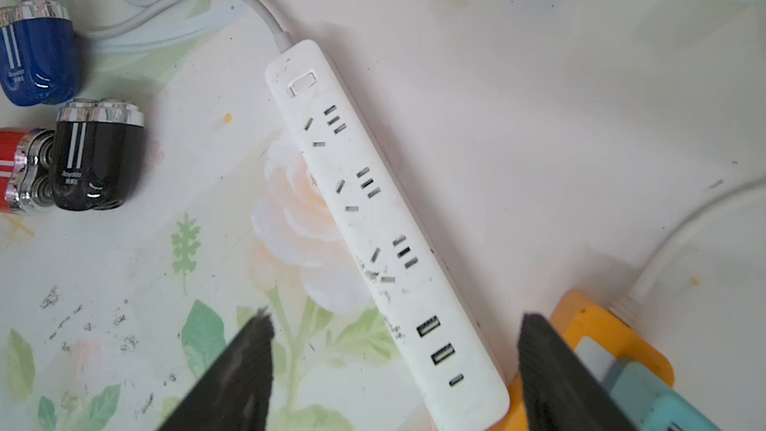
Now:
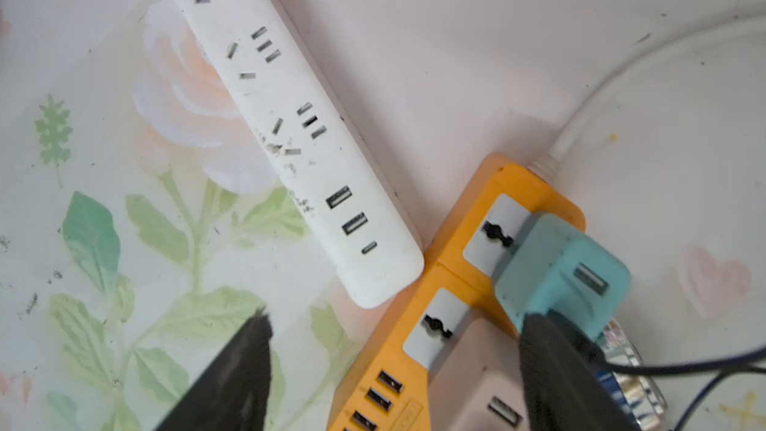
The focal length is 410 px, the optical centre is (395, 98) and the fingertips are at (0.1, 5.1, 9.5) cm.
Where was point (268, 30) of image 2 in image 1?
[370, 170]
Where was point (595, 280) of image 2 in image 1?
out of view
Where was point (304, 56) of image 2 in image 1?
[399, 192]
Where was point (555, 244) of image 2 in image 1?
[644, 398]
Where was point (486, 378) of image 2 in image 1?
out of view
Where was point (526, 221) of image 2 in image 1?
[612, 368]
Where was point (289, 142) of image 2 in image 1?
[385, 270]
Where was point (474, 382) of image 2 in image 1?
out of view
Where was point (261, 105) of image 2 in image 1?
[362, 235]
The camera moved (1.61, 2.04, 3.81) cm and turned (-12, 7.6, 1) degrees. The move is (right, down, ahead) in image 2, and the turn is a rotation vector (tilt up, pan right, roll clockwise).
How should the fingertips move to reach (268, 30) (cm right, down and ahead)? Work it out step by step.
Same point in image 1: (370, 170)
Lens distortion: small, but non-square pixels can throw off triangulation
Estimated depth ~ 20.1 cm
Right of the camera ~ -6.2 cm
Down from the camera ~ -3.1 cm
From the fingertips = (right, down, depth) - fingertips = (-6.2, -3.1, 20.1) - (0.1, 5.1, 9.5) = (-6.3, -8.2, 10.6) cm
Between the fingers? no
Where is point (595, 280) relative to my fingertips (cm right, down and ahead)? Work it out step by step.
Same point in image 1: out of view, so can't triangulate
Estimated depth ~ 14.3 cm
Right of the camera ~ 7.0 cm
Down from the camera ~ 5.9 cm
From the fingertips = (right, down, depth) - fingertips = (7.0, 5.9, 14.3) - (0.1, 5.1, 9.5) = (6.9, 0.8, 4.8) cm
Between the fingers? no
